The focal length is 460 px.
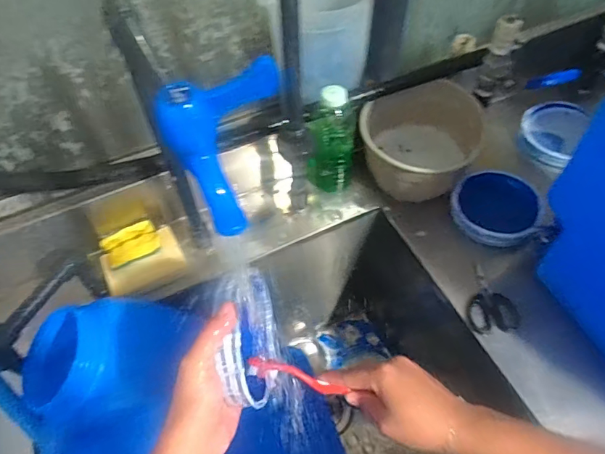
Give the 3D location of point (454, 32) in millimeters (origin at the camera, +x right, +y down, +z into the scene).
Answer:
(256, -328, 772)

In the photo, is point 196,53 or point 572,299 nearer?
point 572,299

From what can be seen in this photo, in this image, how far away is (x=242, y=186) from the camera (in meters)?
0.721

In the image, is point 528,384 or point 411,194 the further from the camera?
point 411,194

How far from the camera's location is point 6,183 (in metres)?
0.576

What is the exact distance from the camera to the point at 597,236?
491 millimetres

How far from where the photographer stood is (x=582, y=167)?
1.577ft

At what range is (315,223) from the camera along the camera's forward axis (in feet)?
2.299

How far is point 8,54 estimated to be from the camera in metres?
0.563

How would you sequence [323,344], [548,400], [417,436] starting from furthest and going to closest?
[323,344] > [548,400] > [417,436]

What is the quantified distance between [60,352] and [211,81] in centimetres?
43.2

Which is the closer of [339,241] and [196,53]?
[196,53]

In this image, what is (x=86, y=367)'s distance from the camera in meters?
0.485

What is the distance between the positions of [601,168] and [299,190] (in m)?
0.354

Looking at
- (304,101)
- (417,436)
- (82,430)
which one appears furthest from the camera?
(304,101)

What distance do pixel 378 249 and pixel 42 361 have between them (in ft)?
2.127

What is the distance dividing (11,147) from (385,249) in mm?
690

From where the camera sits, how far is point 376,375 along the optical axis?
0.430 m

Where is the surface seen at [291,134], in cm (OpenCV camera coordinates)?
(-1.3, -11.4, 56.6)

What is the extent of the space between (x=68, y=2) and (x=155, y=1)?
0.102 m

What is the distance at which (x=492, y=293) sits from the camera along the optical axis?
59.8 centimetres

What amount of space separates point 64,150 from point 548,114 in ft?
2.484

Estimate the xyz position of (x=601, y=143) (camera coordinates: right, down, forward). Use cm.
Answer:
(29.4, -8.3, 45.1)
